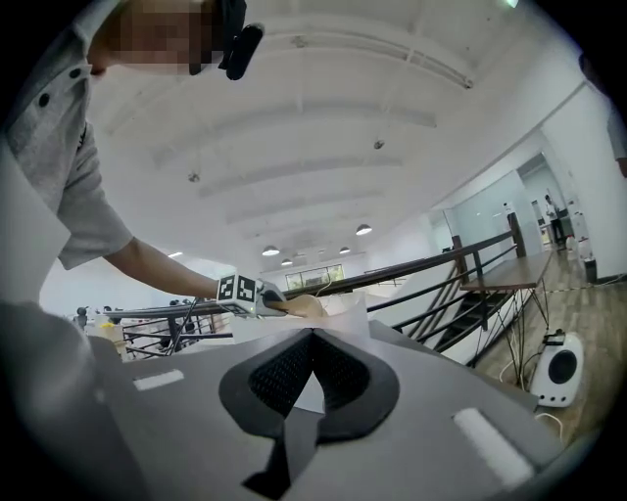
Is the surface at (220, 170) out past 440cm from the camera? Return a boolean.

False

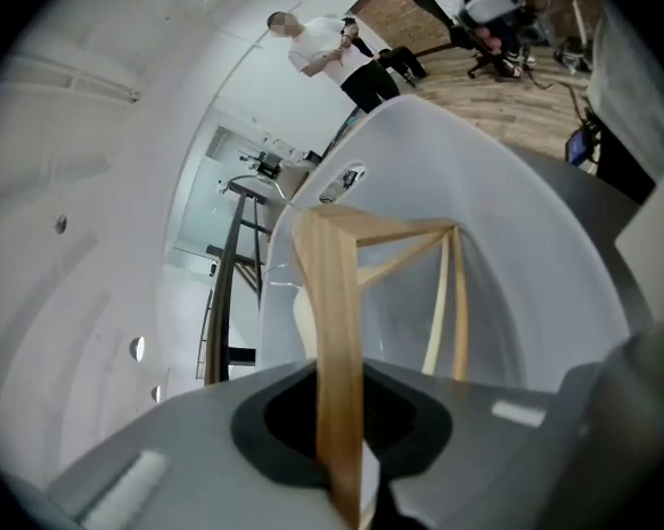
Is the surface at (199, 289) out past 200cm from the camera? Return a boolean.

True

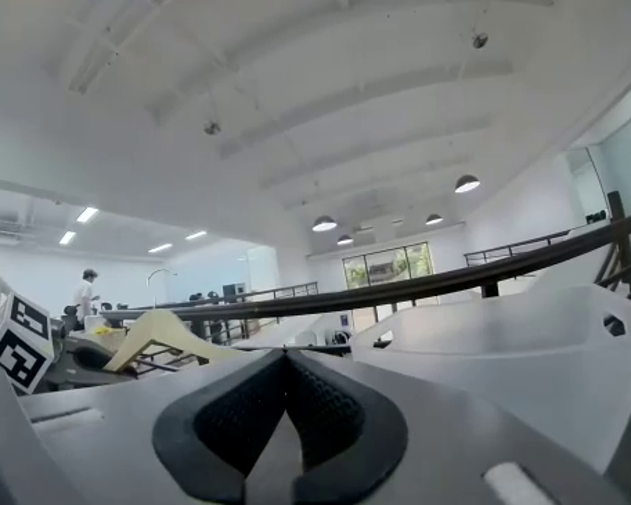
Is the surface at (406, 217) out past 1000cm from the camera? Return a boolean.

False

